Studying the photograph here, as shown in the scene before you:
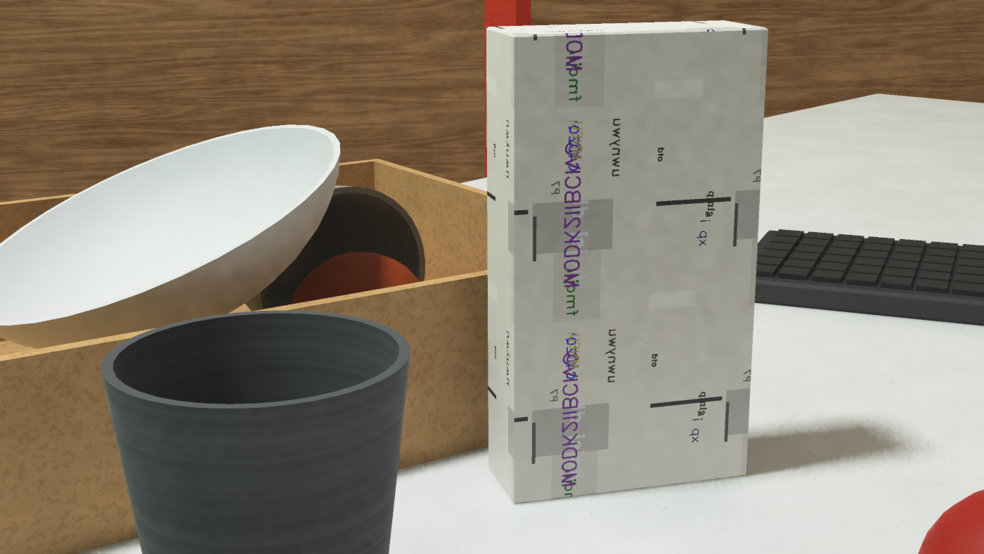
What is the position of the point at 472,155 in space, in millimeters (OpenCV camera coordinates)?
(-52, -324, 3532)

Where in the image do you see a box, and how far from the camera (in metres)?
[621, 252], 0.487 metres

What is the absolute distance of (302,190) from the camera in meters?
0.609

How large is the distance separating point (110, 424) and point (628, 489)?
0.643 feet

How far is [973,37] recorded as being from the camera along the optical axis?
3.746 meters

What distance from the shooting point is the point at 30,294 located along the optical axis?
0.595 metres

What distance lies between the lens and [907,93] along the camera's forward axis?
3.748 meters

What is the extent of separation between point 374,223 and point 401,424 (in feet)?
1.061

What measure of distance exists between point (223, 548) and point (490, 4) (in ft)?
5.915

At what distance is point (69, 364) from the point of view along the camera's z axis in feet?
1.473

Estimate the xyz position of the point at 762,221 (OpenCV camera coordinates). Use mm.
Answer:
(197, -41, 966)

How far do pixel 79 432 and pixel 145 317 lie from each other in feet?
0.206

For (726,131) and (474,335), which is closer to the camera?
(726,131)

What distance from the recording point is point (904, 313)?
2.394ft

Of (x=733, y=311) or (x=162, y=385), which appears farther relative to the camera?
(x=733, y=311)

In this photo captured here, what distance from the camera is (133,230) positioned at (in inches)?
25.16

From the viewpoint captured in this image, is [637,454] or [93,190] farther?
[93,190]

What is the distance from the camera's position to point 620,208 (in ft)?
1.584
